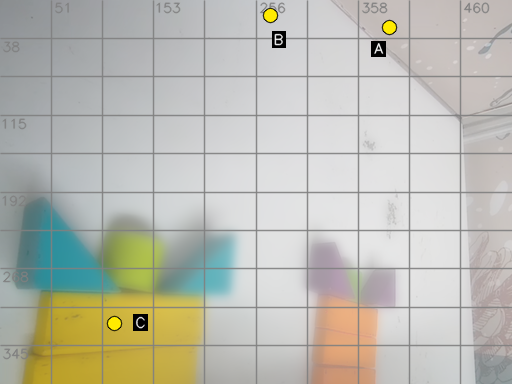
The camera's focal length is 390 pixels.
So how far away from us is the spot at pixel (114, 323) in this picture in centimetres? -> Approximately 23.6 cm
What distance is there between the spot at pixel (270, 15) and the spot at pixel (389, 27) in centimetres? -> Approximately 24.2 cm
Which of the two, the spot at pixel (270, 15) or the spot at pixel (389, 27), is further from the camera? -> The spot at pixel (389, 27)
